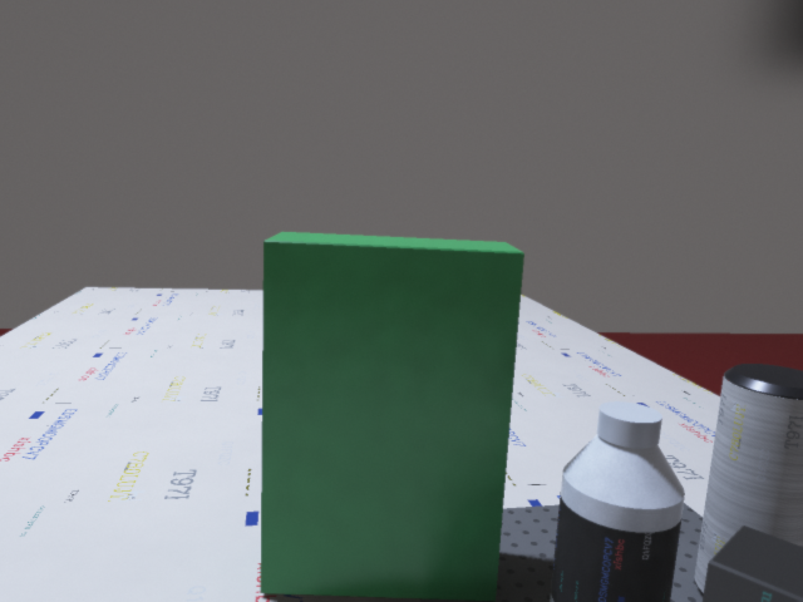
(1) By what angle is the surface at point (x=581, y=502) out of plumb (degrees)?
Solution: 0°
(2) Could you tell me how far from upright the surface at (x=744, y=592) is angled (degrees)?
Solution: 0°
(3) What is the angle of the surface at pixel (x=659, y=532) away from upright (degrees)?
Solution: 1°
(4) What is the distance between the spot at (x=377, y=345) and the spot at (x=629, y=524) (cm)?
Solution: 14.7 cm
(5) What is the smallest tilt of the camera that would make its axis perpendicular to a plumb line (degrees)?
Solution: 11°
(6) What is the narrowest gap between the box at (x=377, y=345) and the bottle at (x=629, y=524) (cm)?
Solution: 2.9 cm
